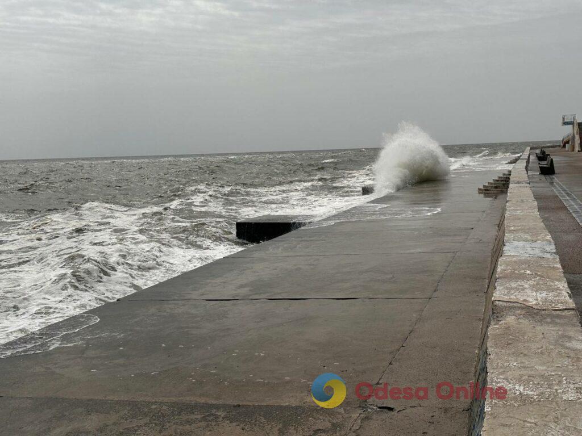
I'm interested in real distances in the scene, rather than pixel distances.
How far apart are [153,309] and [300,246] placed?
2.42 meters

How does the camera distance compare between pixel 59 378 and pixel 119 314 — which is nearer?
pixel 59 378

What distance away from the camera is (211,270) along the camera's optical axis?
513cm

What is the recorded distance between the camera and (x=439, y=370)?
246cm

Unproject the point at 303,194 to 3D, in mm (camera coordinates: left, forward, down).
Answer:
(-405, 18922, -782)

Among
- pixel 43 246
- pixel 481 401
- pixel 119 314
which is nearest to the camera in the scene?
pixel 481 401

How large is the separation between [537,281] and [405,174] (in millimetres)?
14351

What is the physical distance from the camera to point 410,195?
457 inches

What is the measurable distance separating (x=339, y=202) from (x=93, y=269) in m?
8.00

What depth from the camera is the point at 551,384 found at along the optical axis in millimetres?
1422

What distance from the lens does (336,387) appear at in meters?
2.38

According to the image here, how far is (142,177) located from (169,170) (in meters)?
9.43

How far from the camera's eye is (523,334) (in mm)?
1804

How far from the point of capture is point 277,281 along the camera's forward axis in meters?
4.48

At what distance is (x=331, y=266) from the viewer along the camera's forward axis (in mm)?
4879

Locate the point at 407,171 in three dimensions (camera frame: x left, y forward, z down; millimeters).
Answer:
(-3429, 16750, -1360)

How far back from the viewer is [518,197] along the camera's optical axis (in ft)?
20.6

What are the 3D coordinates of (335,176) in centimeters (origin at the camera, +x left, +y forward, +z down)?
(-221, 2861, -210)

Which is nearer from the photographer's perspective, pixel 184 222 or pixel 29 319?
pixel 29 319

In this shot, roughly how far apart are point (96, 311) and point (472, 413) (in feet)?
9.49

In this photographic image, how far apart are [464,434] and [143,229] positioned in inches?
374

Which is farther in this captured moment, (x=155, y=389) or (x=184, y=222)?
(x=184, y=222)

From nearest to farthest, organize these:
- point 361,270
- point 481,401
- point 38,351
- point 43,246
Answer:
1. point 481,401
2. point 38,351
3. point 361,270
4. point 43,246
